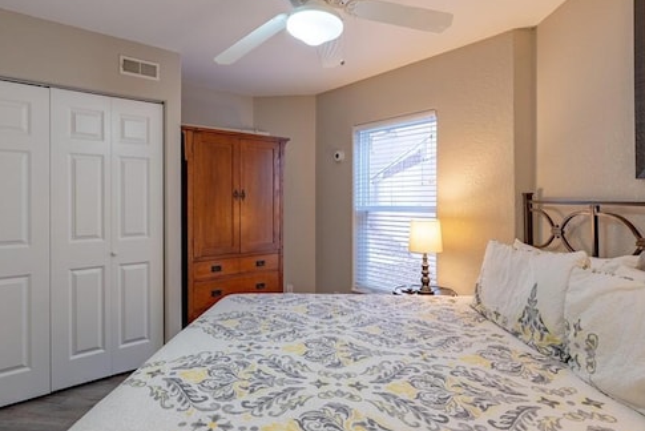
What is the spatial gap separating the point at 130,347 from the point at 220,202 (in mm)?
1284

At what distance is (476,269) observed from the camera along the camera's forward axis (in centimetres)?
288

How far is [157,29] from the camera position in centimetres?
248

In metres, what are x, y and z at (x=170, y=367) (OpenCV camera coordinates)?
(-0.52, 0.51, 1.27)

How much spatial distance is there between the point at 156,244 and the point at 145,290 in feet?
1.19

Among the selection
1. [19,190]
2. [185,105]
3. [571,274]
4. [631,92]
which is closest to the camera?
[571,274]

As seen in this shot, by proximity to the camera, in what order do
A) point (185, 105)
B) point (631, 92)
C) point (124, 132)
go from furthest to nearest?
point (185, 105), point (124, 132), point (631, 92)

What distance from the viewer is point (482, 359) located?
1.42 metres

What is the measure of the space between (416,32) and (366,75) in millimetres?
937

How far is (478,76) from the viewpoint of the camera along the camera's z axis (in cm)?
279

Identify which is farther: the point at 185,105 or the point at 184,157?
the point at 185,105

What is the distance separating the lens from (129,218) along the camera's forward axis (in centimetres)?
275

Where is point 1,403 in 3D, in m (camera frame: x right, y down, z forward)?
(-1.99, 1.17, 2.26)

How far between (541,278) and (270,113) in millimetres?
3215

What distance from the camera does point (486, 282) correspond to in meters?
2.01

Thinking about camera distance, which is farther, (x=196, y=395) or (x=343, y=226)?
(x=343, y=226)

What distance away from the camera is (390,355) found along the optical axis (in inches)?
56.5

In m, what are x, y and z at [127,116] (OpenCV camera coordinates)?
(-1.46, -0.74, 2.71)

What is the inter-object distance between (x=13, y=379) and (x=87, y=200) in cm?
121

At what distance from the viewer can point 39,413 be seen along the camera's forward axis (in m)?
2.26

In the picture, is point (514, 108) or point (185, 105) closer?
point (514, 108)

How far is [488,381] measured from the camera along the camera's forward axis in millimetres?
1256

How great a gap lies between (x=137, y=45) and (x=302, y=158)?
1950 millimetres
